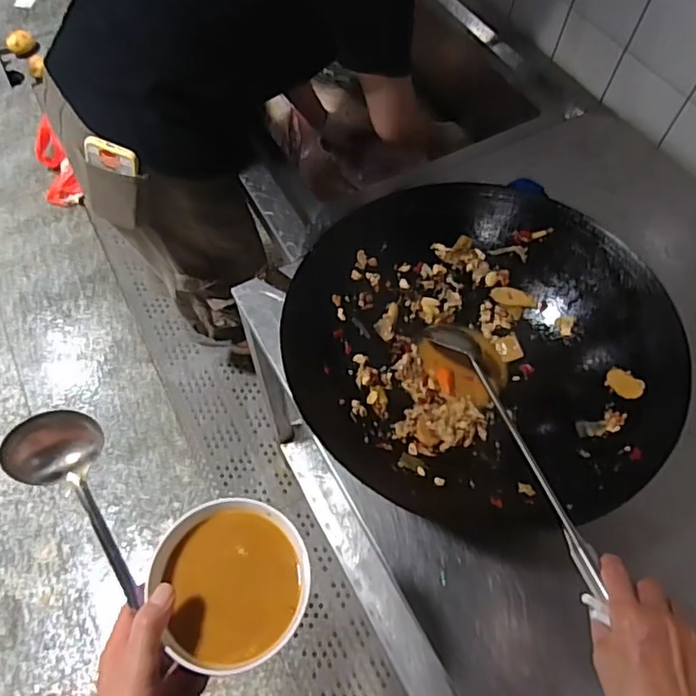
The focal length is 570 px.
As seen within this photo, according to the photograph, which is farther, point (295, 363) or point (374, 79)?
point (374, 79)

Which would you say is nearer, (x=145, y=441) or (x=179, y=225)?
(x=179, y=225)

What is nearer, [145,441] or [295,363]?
[295,363]

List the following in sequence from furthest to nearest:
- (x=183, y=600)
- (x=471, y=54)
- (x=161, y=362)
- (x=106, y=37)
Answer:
(x=161, y=362) > (x=471, y=54) > (x=106, y=37) > (x=183, y=600)

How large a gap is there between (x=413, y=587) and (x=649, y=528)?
0.929 ft

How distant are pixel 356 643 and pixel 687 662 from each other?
0.855 m

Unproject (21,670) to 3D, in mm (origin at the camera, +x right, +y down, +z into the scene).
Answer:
(-579, 570, 1033)

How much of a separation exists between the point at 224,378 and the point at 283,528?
986 millimetres

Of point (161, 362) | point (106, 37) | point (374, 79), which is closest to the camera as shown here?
point (106, 37)

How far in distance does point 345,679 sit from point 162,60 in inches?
43.45

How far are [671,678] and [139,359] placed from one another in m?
1.231

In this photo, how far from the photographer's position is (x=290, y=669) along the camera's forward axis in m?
1.110

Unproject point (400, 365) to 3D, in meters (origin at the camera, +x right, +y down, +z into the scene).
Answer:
(0.064, 0.021, 0.703)

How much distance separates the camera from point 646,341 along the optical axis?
0.643 metres

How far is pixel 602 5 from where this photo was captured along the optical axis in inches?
32.46

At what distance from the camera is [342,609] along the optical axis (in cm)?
118.2

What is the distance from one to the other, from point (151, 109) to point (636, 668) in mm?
761

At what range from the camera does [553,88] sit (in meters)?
0.935

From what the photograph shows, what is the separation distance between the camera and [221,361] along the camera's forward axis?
1400mm

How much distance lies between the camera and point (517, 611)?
0.607 metres

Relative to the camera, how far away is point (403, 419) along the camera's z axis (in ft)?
2.173

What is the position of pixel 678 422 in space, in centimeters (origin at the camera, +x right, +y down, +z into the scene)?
(33.9, 7.6, 58.4)

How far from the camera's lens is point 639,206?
83.0cm
